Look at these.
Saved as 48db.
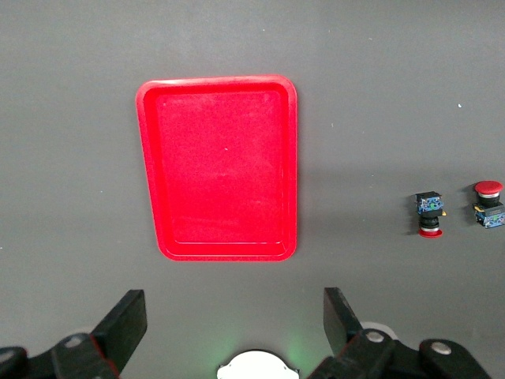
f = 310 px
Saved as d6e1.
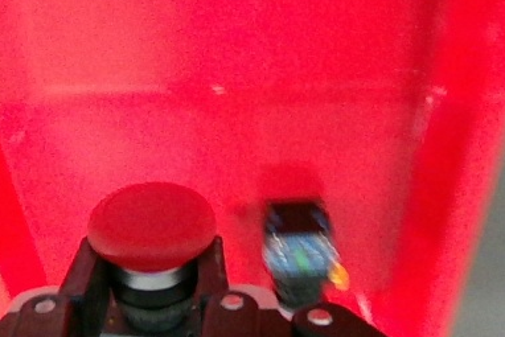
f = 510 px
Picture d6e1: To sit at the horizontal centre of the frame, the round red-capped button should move right.
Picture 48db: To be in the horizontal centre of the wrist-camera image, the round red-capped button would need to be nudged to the left.
